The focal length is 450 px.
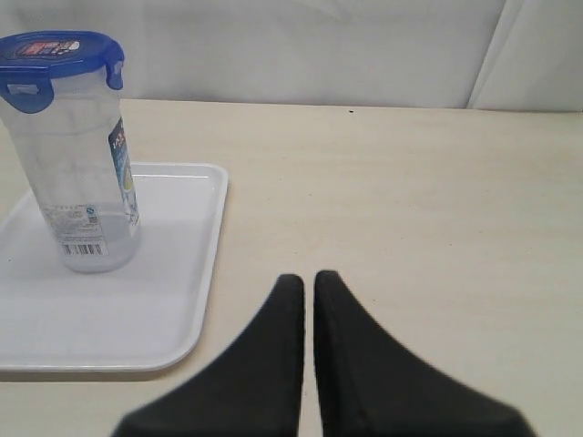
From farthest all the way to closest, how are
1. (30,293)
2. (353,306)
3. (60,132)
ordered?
(30,293), (60,132), (353,306)

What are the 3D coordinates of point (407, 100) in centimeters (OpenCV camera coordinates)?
(18.0, -15.6, 69.5)

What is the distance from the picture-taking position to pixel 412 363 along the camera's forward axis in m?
0.07

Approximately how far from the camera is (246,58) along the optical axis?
2.200 ft

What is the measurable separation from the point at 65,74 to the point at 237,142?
323mm

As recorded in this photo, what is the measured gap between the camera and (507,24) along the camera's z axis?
615 millimetres

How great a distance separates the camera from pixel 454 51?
0.65 metres

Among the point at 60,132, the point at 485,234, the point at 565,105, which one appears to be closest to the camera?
the point at 60,132

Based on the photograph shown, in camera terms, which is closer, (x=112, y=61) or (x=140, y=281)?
(x=112, y=61)

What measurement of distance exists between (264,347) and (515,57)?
68.6 cm

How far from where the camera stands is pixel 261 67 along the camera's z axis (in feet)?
2.23

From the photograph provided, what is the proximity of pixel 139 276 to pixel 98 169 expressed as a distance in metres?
0.10

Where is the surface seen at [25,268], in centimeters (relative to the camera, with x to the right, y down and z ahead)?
(-22.7, 5.7, 38.7)

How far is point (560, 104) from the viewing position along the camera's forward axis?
2.225 ft

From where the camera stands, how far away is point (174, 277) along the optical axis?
15.17 inches

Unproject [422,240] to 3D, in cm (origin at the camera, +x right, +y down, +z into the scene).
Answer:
(12.7, 3.8, 43.7)

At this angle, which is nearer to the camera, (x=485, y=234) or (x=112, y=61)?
(x=112, y=61)

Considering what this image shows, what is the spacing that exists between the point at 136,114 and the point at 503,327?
544 mm

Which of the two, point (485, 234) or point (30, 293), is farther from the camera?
point (485, 234)

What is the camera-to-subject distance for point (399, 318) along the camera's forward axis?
13.99 inches

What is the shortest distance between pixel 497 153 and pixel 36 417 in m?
0.56

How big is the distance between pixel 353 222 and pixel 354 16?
32.8 centimetres

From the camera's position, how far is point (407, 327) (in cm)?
34.8
